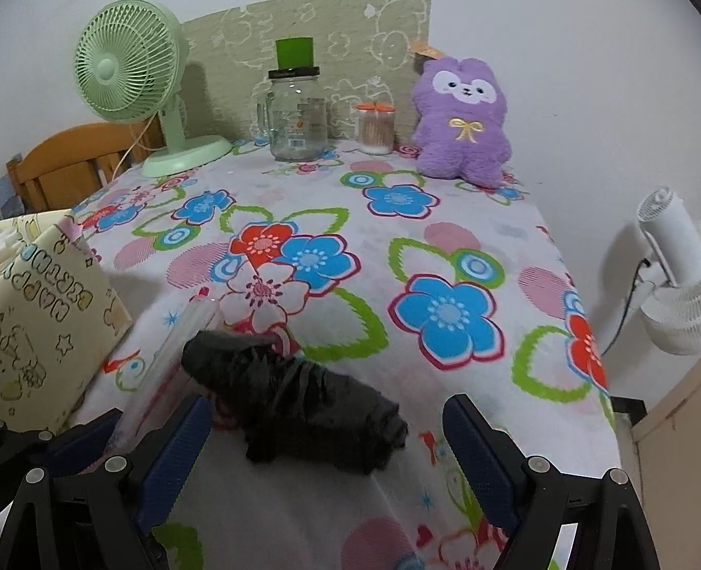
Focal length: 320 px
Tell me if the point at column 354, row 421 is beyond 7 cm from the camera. Yes
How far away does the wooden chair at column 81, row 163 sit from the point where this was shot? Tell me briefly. Approximately 62.1 cm.
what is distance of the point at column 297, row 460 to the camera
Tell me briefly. Approximately 13.1 cm.
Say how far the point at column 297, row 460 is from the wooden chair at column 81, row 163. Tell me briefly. Straight line: 99.5 cm.
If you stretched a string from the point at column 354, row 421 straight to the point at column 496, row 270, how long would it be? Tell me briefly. 19.0 cm or so.
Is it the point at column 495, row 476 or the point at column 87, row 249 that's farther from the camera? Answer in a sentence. It would be the point at column 87, row 249.
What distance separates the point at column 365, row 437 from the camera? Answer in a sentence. I'd say 11.5 cm.
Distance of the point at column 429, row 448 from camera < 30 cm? Yes
